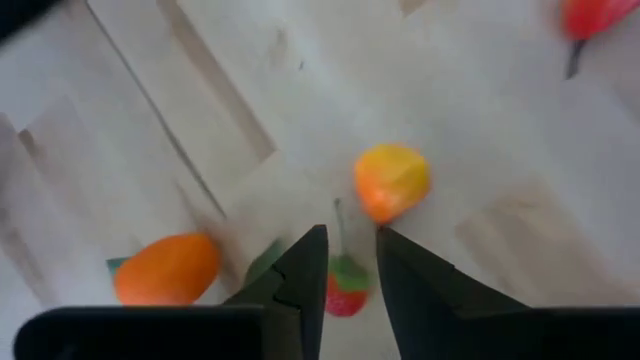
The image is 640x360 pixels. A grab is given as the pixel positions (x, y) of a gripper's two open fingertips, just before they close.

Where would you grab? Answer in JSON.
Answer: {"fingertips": [[333, 168], [452, 191]]}

